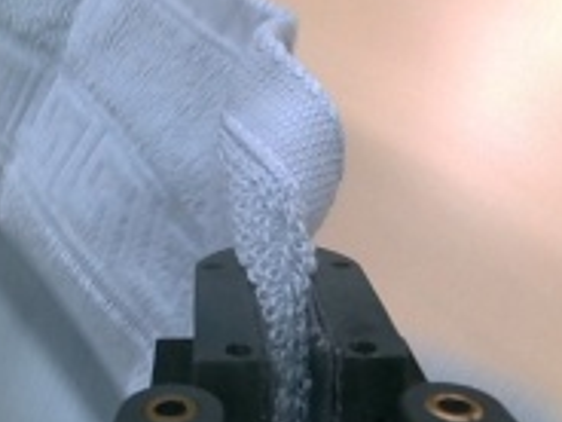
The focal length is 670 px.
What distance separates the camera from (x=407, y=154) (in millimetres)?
362

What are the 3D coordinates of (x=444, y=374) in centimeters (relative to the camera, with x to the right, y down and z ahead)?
(6.4, 6.5, 26.7)

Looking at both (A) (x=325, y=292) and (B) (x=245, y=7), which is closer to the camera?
(A) (x=325, y=292)

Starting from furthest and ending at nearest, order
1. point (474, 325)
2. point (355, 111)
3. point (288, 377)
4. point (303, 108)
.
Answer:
point (355, 111) → point (474, 325) → point (303, 108) → point (288, 377)

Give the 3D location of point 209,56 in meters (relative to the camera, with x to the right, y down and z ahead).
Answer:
(-0.018, -0.039, 0.170)

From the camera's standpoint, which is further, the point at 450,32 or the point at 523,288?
the point at 450,32

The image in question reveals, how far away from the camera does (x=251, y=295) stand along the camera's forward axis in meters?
0.09

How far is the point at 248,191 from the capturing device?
0.12 meters

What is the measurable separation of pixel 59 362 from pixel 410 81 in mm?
257

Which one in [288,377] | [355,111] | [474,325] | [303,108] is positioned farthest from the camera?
[355,111]

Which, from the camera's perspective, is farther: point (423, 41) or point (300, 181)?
point (423, 41)

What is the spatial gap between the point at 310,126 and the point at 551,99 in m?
0.30

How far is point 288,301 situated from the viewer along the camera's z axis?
0.10 meters

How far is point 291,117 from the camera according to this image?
0.13m

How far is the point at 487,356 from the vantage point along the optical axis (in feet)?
0.89

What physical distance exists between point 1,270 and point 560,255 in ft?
0.87

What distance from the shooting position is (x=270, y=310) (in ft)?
0.32

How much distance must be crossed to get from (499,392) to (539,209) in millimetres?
102

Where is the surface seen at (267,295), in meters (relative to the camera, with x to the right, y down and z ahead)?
(-0.002, 0.013, 0.100)

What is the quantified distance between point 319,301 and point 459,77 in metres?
0.34

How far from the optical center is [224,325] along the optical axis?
0.277 ft

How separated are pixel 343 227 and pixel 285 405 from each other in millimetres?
240

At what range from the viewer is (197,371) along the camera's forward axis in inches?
2.99
